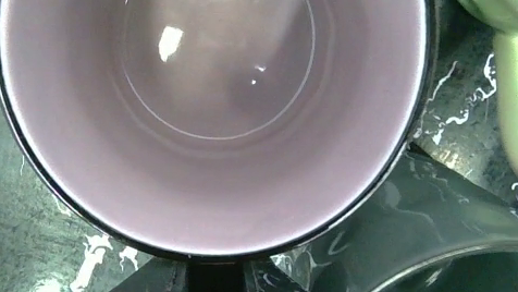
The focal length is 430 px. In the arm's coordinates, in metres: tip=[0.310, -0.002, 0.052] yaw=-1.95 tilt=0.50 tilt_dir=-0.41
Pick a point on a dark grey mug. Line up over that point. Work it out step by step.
Dark grey mug: pixel (433, 243)
Spot straight below the gripper: (220, 239)
Gap right in the picture ≈ 0.055 m
Gap up in the picture ≈ 0.019 m
Picture right, in the arm's axes = (cos(yaw), sin(yaw)) = (cos(-1.95), sin(-1.95)) = (-0.370, -0.929)
Picture up, in the arm's axes = (-sin(yaw), cos(yaw)) = (0.929, -0.370)
Move = gap right · picture right + gap up · picture up = 0.055 · (-0.370, -0.929) + 0.019 · (0.929, -0.370) = (-0.003, -0.058) m
Target = tip + move = (0.310, -0.002) + (-0.003, -0.058) = (0.307, -0.060) m
Distance to move = √((-0.003)² + (-0.058)²) = 0.058 m
Already lined up (within 0.02 m)? 0.058 ≥ 0.02, so no
